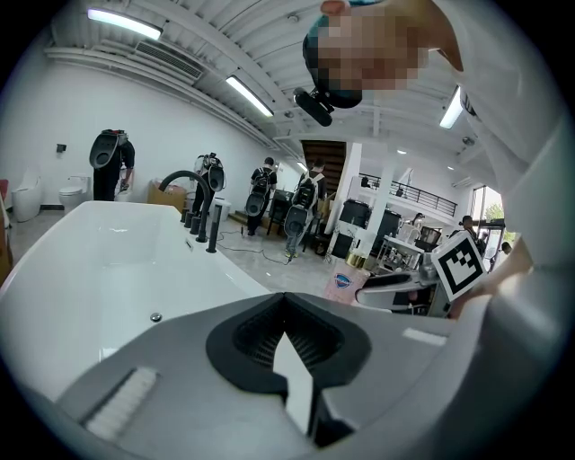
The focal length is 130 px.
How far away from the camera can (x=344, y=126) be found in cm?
257.7

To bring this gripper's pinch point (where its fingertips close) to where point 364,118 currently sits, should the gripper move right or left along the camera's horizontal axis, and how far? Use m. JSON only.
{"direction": "right", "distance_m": 1.627}

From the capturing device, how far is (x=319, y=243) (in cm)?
293.5

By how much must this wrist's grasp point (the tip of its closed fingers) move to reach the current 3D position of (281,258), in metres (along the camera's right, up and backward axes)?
(-0.054, -0.451, -1.991)

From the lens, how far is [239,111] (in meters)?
2.912

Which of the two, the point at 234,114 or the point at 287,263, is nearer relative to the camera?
the point at 287,263

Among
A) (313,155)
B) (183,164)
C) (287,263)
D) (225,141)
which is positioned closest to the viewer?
(287,263)

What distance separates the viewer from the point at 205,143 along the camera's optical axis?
2705mm

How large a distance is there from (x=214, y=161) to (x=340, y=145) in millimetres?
3175

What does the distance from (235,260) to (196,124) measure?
3.198 m

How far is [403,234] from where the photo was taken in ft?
8.095

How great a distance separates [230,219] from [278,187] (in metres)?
2.669

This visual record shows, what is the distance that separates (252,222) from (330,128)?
114.84 inches

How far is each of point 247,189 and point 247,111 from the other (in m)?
2.362

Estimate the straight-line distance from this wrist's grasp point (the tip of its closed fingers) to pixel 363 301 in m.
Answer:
0.144

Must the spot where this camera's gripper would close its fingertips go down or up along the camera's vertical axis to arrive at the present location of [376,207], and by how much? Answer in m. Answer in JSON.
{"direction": "up", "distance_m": 0.449}

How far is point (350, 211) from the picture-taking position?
293.2 cm

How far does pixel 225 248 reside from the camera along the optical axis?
1856 mm

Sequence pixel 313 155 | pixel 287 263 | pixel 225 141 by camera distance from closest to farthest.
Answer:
pixel 287 263
pixel 225 141
pixel 313 155

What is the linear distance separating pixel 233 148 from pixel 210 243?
3874 millimetres

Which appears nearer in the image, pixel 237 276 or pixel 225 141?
pixel 237 276

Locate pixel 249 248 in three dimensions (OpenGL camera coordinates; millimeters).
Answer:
(-569, -355, -2126)

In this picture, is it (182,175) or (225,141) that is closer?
(182,175)

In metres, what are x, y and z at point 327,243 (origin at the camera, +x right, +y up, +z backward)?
(0.959, -0.370, -2.922)

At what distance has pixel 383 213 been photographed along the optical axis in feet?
7.750

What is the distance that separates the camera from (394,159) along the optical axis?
217.5cm

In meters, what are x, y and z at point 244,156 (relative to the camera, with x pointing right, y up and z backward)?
(-1.226, 2.161, -3.821)
